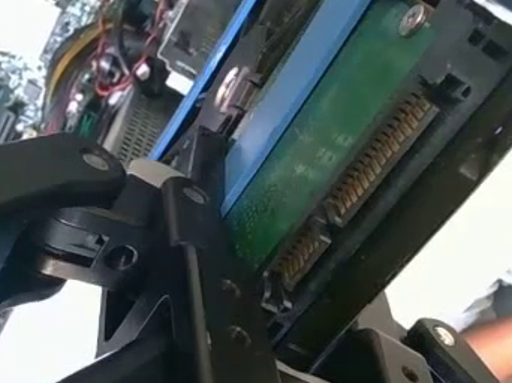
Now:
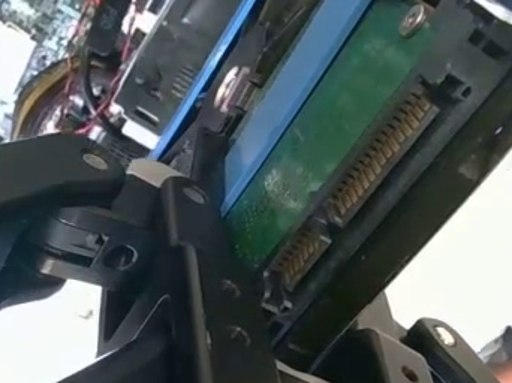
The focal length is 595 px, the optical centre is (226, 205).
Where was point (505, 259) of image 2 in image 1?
[500, 211]
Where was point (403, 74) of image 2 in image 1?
on the gripper
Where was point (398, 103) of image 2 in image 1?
on the gripper
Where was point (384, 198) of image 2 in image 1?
on the gripper
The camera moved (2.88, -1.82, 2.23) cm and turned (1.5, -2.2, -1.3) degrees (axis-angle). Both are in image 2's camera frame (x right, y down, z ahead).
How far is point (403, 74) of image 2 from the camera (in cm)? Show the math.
In image 1: it moves with the camera, so can't triangulate
Estimated depth ~ 9.6 cm
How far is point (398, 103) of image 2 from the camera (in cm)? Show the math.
In image 1: it moves with the camera, so can't triangulate
Estimated depth ~ 9.5 cm
